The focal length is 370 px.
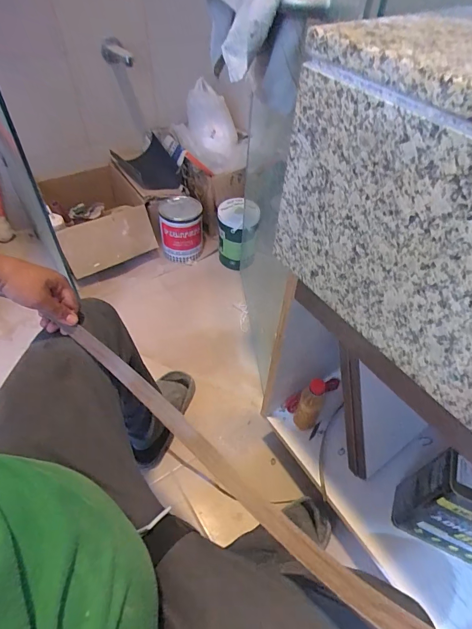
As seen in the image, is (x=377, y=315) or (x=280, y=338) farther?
(x=280, y=338)

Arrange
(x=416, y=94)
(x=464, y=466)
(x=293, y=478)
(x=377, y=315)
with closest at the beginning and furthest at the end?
(x=416, y=94) → (x=377, y=315) → (x=464, y=466) → (x=293, y=478)

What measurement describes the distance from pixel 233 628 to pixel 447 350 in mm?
357

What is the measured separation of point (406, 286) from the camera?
347mm

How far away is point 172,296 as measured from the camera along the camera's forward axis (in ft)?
4.564

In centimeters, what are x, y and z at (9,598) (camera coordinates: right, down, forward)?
(-13.6, 17.0, 22.2)

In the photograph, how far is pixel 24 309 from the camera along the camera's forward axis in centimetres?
121.2

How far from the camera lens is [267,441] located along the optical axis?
39.64 inches

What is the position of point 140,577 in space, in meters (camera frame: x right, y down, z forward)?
(-0.086, 0.238, 0.335)

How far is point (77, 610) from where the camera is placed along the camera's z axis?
0.866ft

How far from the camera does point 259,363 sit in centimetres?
118.7

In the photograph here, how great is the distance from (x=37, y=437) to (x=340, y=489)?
61.1 centimetres

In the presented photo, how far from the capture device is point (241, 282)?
146.8cm

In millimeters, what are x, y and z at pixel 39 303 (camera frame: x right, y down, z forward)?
(-276, -15, 520)

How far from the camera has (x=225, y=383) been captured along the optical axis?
45.40 inches

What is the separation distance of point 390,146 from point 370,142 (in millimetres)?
20

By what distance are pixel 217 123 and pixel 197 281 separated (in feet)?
2.396

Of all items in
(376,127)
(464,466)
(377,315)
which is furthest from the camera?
(464,466)

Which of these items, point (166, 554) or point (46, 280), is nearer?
point (166, 554)

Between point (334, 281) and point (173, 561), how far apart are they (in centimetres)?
37.2

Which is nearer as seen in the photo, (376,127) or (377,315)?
(376,127)

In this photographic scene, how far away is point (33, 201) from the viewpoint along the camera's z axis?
4.618 ft

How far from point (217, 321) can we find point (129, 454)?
843 millimetres
